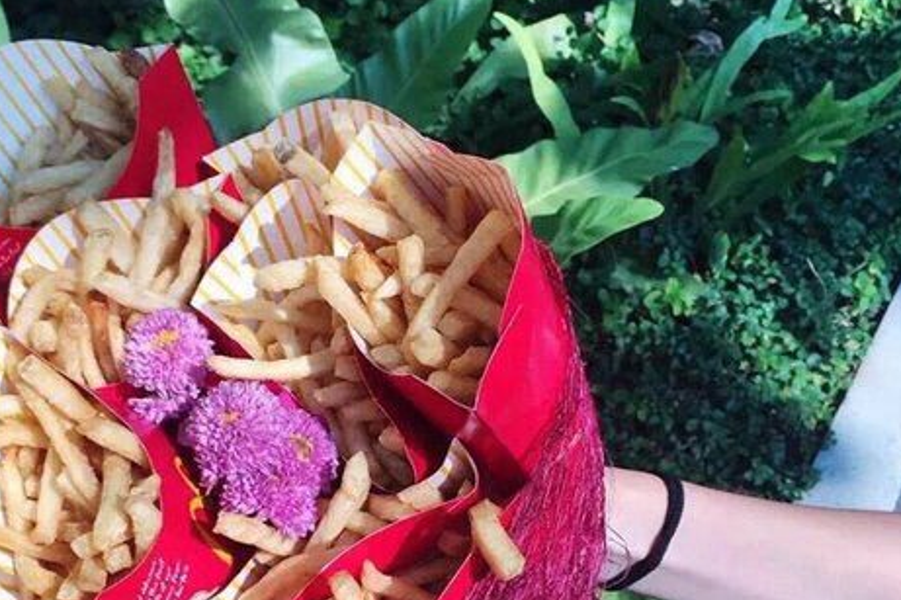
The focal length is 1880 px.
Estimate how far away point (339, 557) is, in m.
0.69
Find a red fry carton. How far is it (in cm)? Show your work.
Pixel: (520, 323)
Edge pixels: (407, 128), (532, 468)
Apparent span = sqrt((532 - 407)^2 + (468 - 128)^2) = 362 px
Physical span: about 13.6 cm
Distance from the camera = focal length * physical span / apparent span = 1880 * 13.6 / 362 = 70.6 cm
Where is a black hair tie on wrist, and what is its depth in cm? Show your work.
Pixel: (659, 540)
Edge pixels: (626, 589), (681, 481)
Apparent span = sqrt((681 - 626)^2 + (589 - 481)^2) = 121 px
Physical span: about 6.1 cm
Distance from the camera = focal length * physical span / apparent span = 1880 * 6.1 / 121 = 94.8 cm
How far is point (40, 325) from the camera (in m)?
0.75
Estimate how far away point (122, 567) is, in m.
0.71
